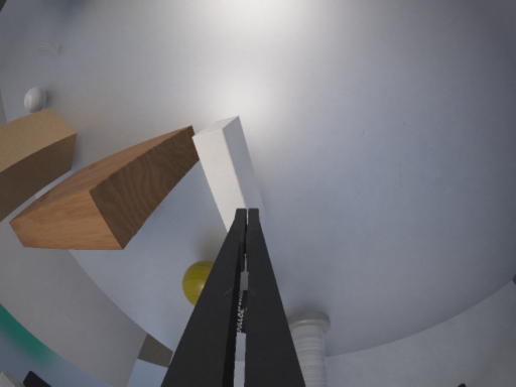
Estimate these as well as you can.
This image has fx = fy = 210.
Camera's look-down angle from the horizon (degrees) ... 61 degrees
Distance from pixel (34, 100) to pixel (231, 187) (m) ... 0.300 meters
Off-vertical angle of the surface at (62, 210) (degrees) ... 90 degrees
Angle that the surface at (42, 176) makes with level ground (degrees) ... 90 degrees
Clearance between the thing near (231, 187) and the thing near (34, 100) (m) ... 0.262 meters
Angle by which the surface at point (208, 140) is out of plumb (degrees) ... 89 degrees
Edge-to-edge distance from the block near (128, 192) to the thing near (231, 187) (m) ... 0.025 meters
